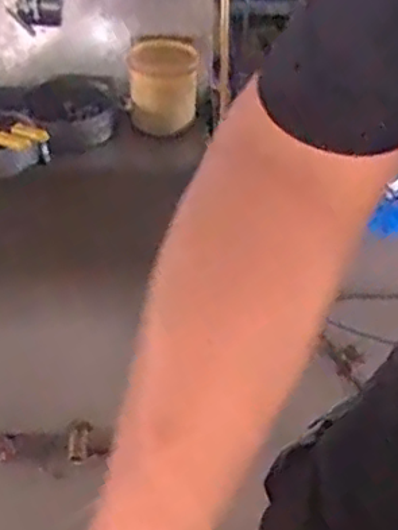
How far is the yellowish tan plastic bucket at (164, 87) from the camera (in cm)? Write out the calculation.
Opposite edges: (162, 36), (162, 138)
Real size: about 15.4 cm
Size in pixels = 138 - 36 = 102 px
Focal length: about 750 px
Depth = focal length * real size / size in pixels = 750 * 15.4 / 102 = 113.2 cm
